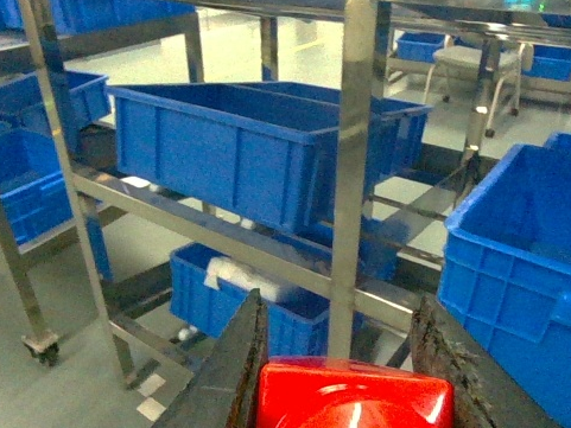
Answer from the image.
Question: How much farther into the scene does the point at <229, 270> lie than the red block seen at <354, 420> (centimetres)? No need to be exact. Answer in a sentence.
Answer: The point at <229, 270> is 100 centimetres farther back.

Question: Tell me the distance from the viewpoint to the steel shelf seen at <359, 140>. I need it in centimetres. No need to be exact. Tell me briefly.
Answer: Roughly 56 centimetres.

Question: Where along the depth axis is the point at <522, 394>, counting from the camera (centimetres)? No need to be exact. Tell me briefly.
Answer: Maybe 7 centimetres.

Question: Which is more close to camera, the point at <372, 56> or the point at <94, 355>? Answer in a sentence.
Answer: Pretty sure it's the point at <372, 56>.

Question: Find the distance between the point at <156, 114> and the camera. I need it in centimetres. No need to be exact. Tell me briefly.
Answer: About 87 centimetres.

